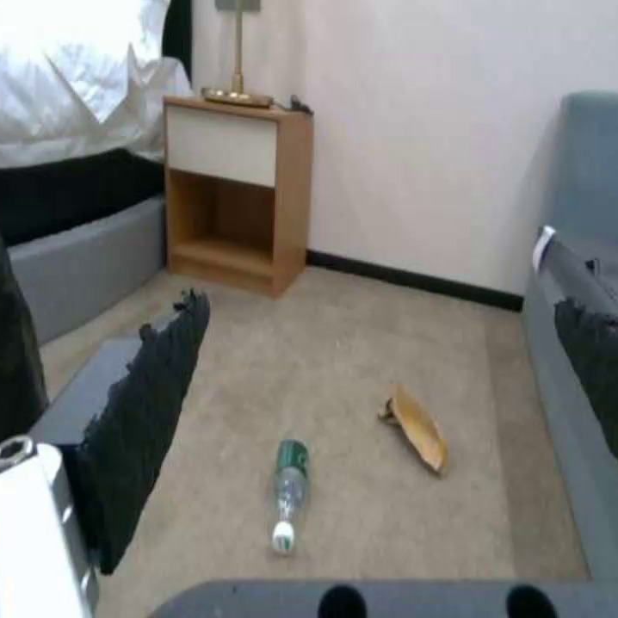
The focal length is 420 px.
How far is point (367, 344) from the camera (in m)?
1.194
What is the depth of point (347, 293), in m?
1.471
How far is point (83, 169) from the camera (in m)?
1.094
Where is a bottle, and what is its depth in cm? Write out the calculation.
Pixel: (287, 494)
Edge pixels: (273, 495), (306, 497)
Size in the image = sqrt((306 - 273)**2 + (497 - 495)**2) = 33 px
Real size ~ 5.3 cm
Distance from the camera = focal length * real size / size in the image = 420 * 5.3 / 33 = 67.5 cm
